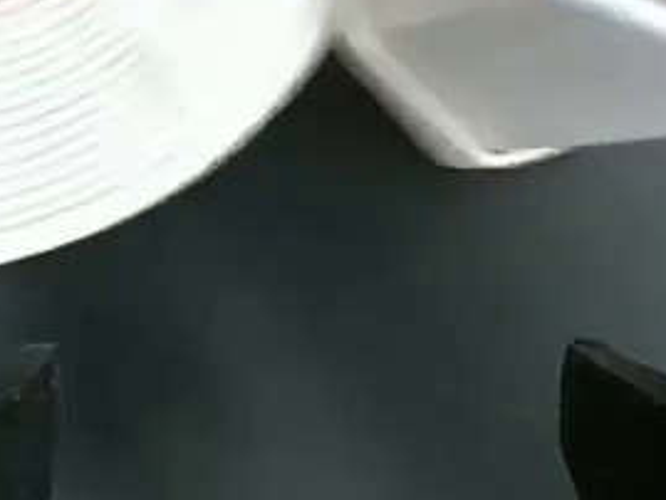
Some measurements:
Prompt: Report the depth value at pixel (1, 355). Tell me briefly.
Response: Estimated at 10in.

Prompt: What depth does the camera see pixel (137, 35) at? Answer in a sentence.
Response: Pixel (137, 35) sits about 10in away.

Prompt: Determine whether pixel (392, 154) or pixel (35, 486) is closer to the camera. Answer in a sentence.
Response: It's pixel (35, 486).

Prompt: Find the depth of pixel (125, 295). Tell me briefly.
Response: Around 10in.

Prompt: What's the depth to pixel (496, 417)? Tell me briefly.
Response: Estimated at 11in.

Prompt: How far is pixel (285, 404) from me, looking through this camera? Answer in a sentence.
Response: It's about 10in away.

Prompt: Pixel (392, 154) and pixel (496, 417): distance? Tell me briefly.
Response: About 4in.

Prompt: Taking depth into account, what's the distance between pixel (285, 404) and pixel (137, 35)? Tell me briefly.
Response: Approximately 5in.

